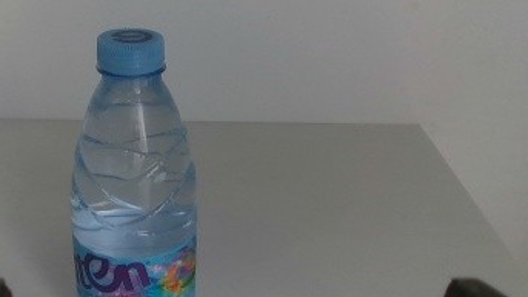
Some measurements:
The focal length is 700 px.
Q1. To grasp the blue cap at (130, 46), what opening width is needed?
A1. 0.031 m

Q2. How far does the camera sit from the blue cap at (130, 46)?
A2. 0.319 m

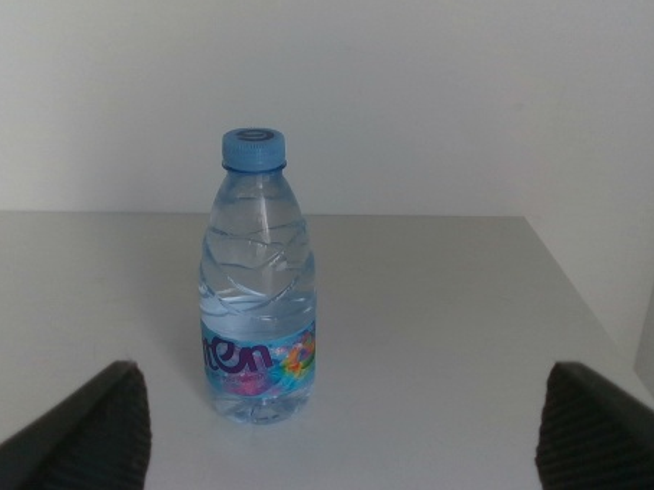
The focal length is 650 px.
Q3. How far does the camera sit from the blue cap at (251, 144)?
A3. 0.320 m

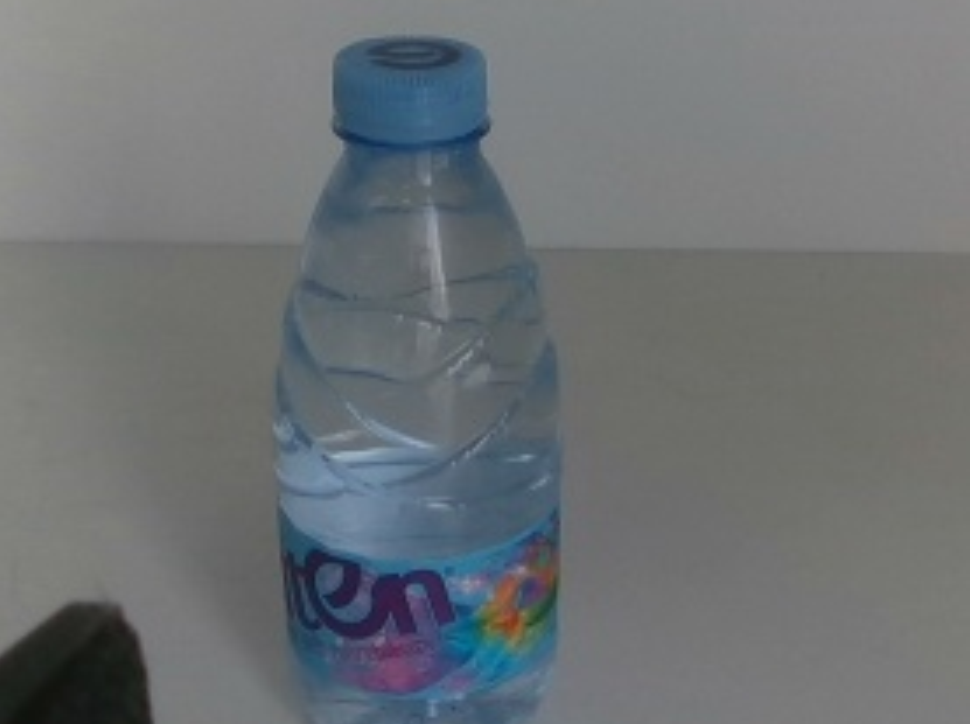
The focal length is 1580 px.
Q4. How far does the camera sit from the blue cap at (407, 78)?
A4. 0.318 m

